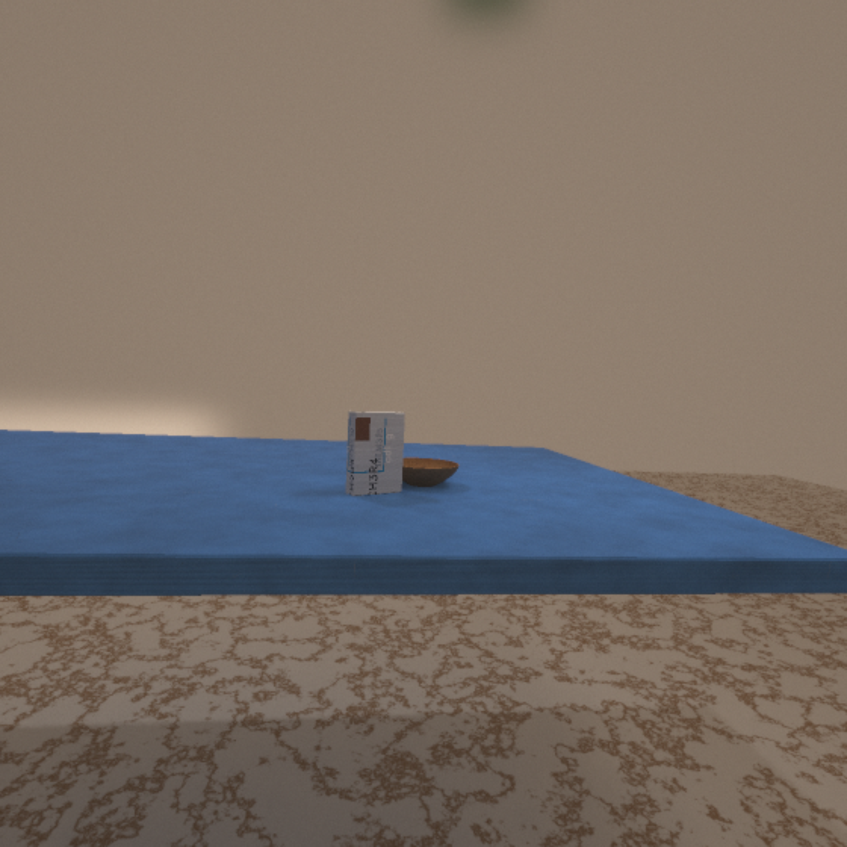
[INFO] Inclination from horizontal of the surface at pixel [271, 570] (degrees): 90
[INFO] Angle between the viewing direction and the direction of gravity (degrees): 86
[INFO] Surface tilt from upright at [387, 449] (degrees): 0
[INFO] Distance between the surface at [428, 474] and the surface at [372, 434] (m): 0.09
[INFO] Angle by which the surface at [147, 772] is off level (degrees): 0
